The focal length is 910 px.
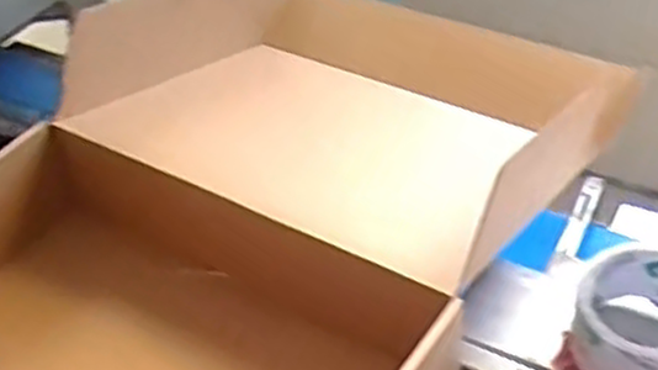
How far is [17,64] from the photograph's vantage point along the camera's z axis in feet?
4.834

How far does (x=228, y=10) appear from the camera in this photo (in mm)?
851

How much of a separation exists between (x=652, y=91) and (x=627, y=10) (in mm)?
172

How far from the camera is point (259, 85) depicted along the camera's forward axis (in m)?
0.794

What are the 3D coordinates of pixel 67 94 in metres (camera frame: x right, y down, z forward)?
(-0.205, -0.072, 0.727)

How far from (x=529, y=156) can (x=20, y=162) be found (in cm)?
38.1

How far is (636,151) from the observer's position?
1871 mm

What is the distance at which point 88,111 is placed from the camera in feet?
2.387

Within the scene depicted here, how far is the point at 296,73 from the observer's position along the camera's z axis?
81.5 cm

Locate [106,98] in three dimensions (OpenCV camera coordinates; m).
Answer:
(-0.186, -0.073, 0.772)

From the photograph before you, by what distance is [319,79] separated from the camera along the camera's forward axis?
2.646 ft

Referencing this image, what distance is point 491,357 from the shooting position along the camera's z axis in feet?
1.890

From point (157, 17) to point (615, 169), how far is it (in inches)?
53.28

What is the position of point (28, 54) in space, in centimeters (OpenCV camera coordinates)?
(-48.4, -21.1, 149.7)

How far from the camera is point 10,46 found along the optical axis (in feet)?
4.736
